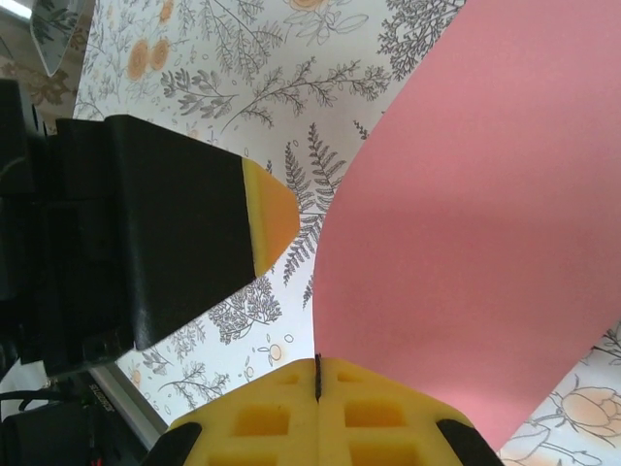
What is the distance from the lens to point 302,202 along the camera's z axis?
0.710ft

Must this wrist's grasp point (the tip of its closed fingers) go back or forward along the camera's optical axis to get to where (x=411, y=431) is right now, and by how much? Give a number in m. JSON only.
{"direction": "back", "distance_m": 0.034}

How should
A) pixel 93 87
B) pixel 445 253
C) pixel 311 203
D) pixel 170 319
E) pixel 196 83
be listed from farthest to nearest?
pixel 93 87, pixel 196 83, pixel 311 203, pixel 445 253, pixel 170 319

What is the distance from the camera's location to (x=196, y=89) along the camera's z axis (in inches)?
11.53

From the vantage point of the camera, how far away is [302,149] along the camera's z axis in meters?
0.219

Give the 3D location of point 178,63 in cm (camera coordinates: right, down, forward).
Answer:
(-11.3, -14.1, 31.4)

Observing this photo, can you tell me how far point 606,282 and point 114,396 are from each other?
37.2 cm

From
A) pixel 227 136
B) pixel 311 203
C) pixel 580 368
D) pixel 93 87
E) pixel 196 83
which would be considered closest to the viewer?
pixel 580 368

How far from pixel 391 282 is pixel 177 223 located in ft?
0.344

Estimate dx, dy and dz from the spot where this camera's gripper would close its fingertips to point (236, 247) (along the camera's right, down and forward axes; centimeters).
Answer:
(-2.3, -3.2, 1.5)

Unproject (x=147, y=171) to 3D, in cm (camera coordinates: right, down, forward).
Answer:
(-4.2, -1.5, 9.5)

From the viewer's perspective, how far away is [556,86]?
0.461 feet

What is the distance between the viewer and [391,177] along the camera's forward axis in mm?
180

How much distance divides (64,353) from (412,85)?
0.169 meters

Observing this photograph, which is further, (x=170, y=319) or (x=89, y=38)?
(x=89, y=38)

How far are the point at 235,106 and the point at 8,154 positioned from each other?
0.655 feet

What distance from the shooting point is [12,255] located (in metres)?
0.073

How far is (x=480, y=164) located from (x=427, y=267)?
4.8cm

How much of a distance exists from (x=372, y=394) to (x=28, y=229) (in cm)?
8.5

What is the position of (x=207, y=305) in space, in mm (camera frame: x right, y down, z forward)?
(-29, 20, 103)

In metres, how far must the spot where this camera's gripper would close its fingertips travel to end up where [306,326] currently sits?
0.116

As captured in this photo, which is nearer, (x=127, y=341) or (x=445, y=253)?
(x=127, y=341)

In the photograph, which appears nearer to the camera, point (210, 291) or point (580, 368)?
point (210, 291)

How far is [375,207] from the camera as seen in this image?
0.183 meters

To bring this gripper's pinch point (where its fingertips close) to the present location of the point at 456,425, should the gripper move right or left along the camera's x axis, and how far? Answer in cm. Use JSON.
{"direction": "right", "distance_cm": 2.2}

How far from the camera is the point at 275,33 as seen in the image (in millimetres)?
242

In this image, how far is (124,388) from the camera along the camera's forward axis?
12.88 inches
